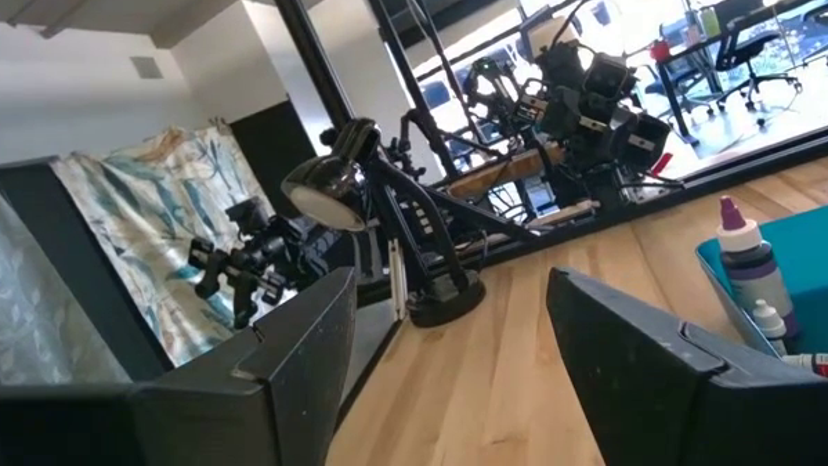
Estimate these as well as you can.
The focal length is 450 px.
The z-distance from the camera to the bottle near (748, 256) is 336 mm.
Relative to the jaws, the side-to-side position of the bottle near (748, 256) is 236 mm to the right.
